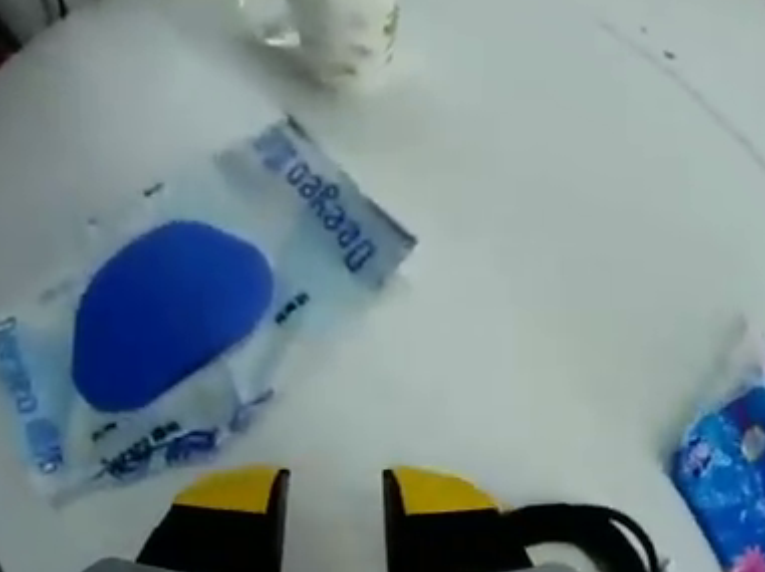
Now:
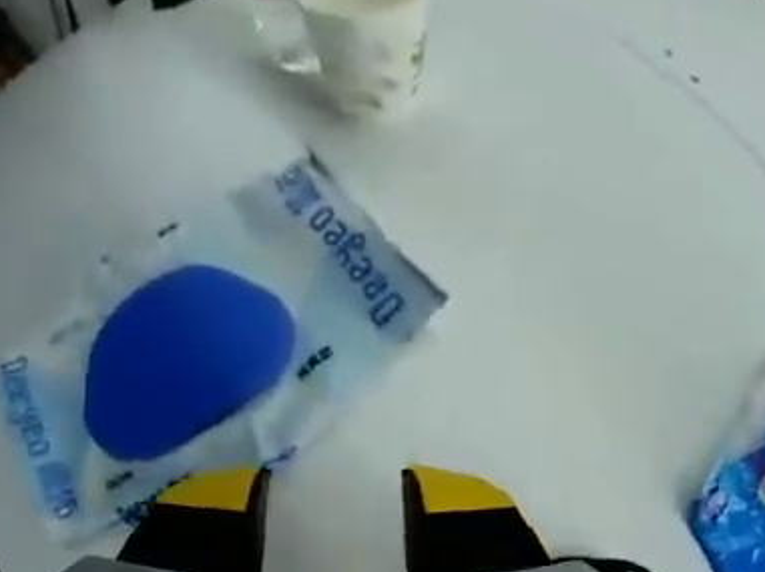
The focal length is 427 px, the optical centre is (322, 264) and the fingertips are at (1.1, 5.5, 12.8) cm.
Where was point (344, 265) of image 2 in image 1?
[319, 215]
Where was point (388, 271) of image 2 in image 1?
[360, 220]
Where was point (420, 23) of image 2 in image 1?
out of view
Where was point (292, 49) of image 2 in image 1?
[273, 24]
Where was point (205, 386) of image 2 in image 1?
[186, 335]
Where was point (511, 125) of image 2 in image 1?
[485, 93]
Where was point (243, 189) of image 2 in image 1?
[226, 152]
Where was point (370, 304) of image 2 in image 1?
[344, 251]
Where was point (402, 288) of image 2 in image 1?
[374, 235]
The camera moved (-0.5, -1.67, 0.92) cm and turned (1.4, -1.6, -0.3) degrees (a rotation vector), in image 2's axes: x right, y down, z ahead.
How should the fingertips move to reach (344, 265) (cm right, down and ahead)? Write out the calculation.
Match in image 1: (319, 215)
Lens distortion: small
With the camera's turn undone = (319, 215) rotated by (-1.4, 1.6, 0.3) degrees = (331, 226)
Parallax in y = 226 - 265 = -39 px
Pixels from centre = 226 - 264 = -38 px
Depth = (focal length * move down - pixels from centre * move ahead) / parallax = (427 * (-1.67) - (-38) * 0.92) / (-39) = (-713.09 - (-34.96)) / (-39) = -678.13 / (-39) = 17.4 cm
Right of the camera = (x - centre x) * depth / focal length = (344 - 322) * 17.4 / 427 = 0.9 cm
Down from the camera = (y - centre y) * depth / focal length = (265 - 264) * 17.4 / 427 = 0.0 cm
From the fingertips = (right, down, depth) - fingertips = (0.9, 0.0, 17.4) - (1.1, 5.5, 12.8) = (-0.2, -5.5, 4.6) cm
Between the fingers? no
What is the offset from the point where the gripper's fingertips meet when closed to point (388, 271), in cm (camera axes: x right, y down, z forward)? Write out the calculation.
Match in image 1: (360, 220)
Lens distortion: small
With the camera's turn undone = (360, 220) rotated by (-1.4, 1.6, 0.3) degrees = (372, 231)
Parallax in y = 231 - 271 = -40 px
Pixels from centre = 231 - 264 = -33 px
Depth = (focal length * move down - pixels from centre * move ahead) / parallax = (427 * (-1.67) - (-33) * 0.92) / (-40) = (-713.09 - (-30.36)) / (-40) = -682.73 / (-40) = 17.1 cm
Right of the camera = (x - centre x) * depth / focal length = (388 - 322) * 17.1 / 427 = 2.6 cm
Down from the camera = (y - centre y) * depth / focal length = (271 - 264) * 17.1 / 427 = 0.3 cm
From the fingertips = (right, down, depth) - fingertips = (2.6, 0.3, 17.1) - (1.1, 5.5, 12.8) = (1.5, -5.2, 4.3) cm
Between the fingers? no
